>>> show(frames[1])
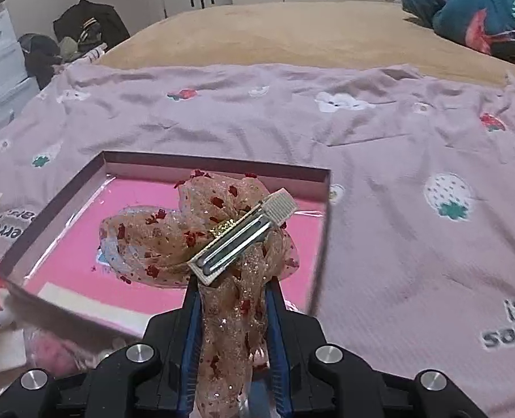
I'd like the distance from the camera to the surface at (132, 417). approx. 5.7 centimeters
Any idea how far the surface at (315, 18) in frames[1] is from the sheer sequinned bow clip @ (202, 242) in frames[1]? approx. 125.3 centimeters
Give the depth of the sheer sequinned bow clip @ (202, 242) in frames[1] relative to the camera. approx. 13.1 centimeters
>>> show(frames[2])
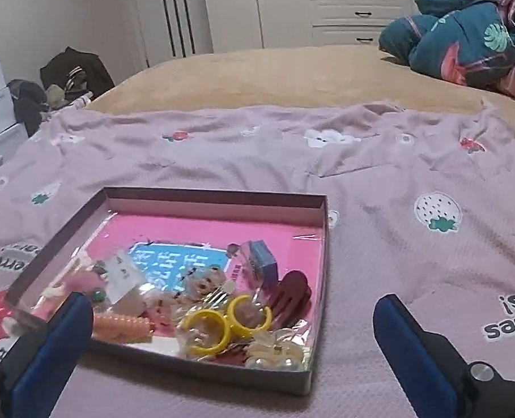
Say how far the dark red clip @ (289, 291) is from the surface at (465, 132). approx. 50.5 centimeters
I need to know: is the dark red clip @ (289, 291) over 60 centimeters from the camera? no
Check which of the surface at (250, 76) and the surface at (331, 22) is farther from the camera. the surface at (331, 22)
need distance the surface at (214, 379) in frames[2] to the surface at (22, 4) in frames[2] approx. 250.5 centimeters
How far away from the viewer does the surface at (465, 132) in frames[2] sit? approx. 56.6 centimeters
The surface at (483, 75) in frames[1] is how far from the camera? approx. 66.9 centimeters
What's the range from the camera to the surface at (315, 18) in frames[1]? approx. 113.5 centimeters
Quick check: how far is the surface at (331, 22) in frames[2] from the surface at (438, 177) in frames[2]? approx. 233.0 centimeters
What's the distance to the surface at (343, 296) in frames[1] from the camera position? approx. 28.5 centimeters
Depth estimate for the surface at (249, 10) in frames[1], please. approx. 135.3 centimeters
